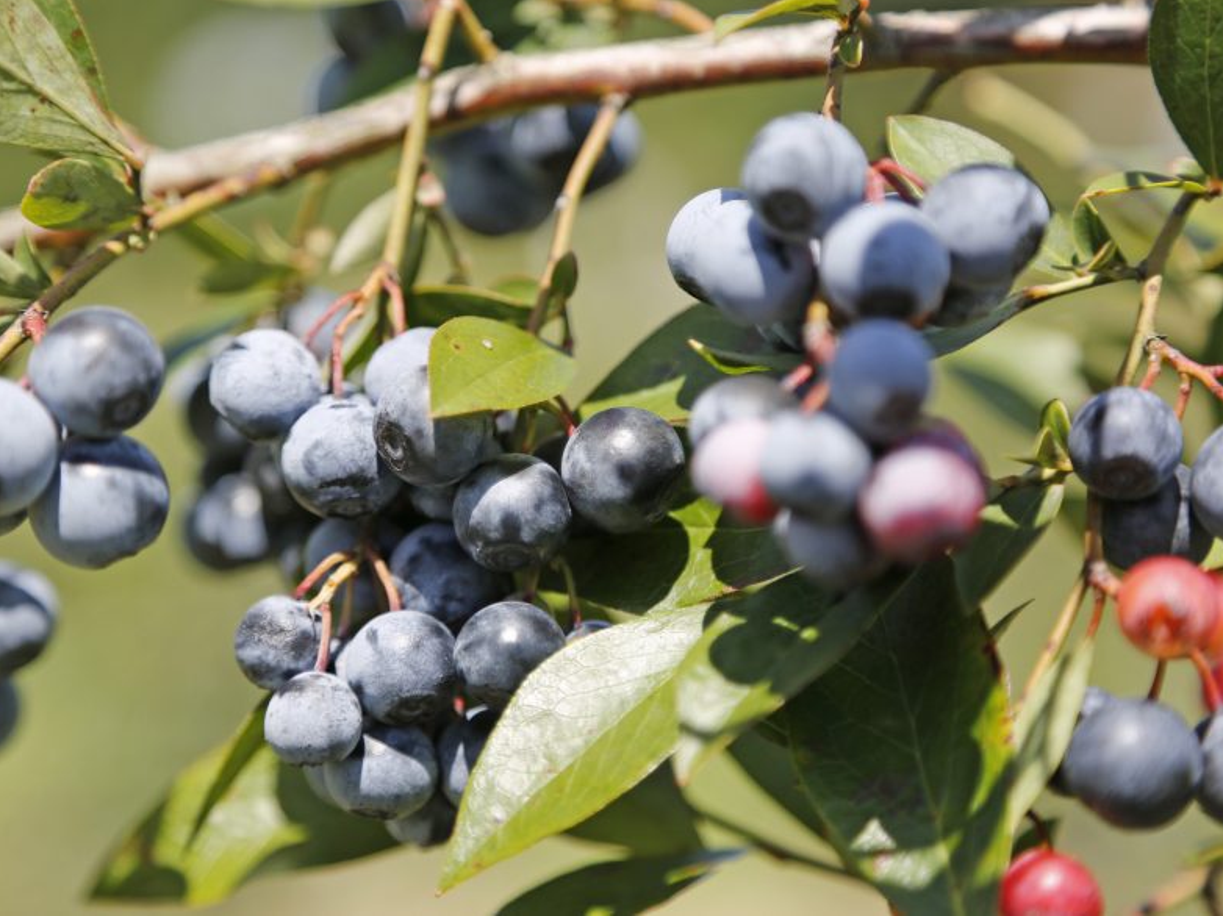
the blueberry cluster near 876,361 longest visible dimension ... 4 centimetres
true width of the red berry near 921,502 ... 1 centimetre
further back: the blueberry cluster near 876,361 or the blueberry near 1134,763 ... the blueberry
